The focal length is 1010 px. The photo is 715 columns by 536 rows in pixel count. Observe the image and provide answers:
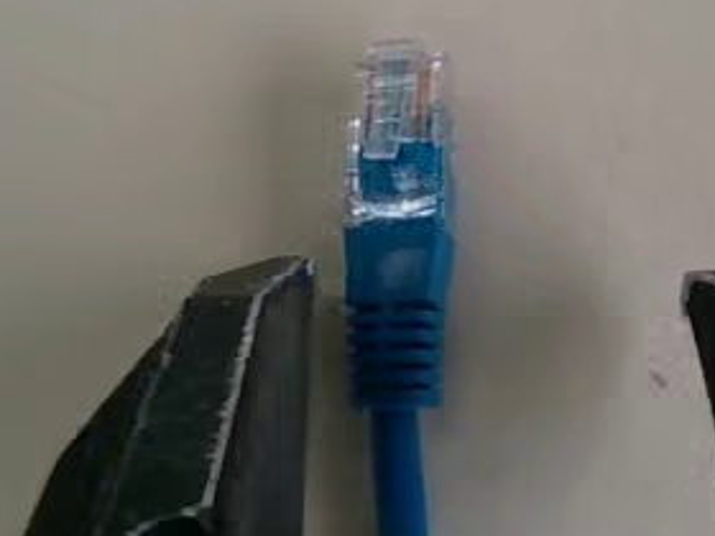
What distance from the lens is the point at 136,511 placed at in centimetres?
6.3

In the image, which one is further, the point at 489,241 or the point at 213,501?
the point at 489,241

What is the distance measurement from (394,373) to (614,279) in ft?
0.096

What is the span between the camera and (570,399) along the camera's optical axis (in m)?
0.113

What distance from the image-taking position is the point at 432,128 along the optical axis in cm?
11.7

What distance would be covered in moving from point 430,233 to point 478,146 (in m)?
0.018

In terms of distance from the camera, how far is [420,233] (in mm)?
111

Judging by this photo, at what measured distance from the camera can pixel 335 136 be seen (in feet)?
0.408

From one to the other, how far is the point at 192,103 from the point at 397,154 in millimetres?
28

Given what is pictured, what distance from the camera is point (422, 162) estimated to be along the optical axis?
11.4cm

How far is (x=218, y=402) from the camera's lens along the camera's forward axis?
0.235 feet

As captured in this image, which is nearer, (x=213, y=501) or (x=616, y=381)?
(x=213, y=501)

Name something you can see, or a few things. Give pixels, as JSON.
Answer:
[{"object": "blue cable", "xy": [391, 236]}]

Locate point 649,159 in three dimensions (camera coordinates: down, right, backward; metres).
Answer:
(-0.013, 0.036, -0.123)

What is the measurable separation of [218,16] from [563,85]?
0.146ft

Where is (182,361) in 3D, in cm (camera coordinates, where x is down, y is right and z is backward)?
(0.7, -1.3, -7.6)

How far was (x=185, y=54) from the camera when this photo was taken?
128mm
